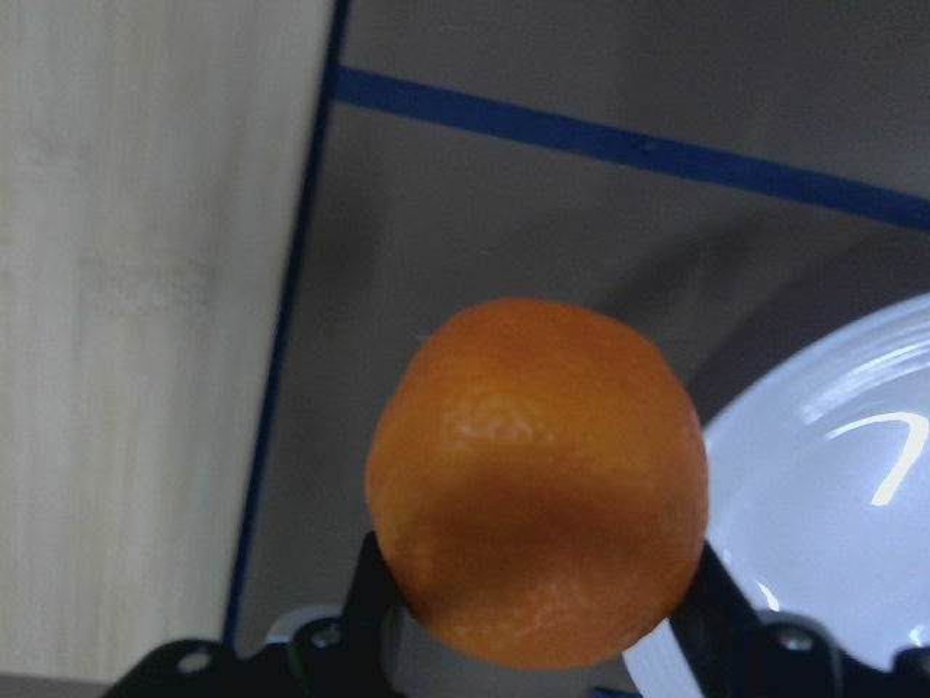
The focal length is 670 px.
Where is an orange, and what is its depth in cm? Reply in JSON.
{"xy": [538, 466], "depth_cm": 12.4}
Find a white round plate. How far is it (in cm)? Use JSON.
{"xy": [818, 530], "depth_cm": 25.8}
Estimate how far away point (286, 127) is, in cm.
19.0
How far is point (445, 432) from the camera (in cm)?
12.8
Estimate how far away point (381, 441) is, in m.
0.145
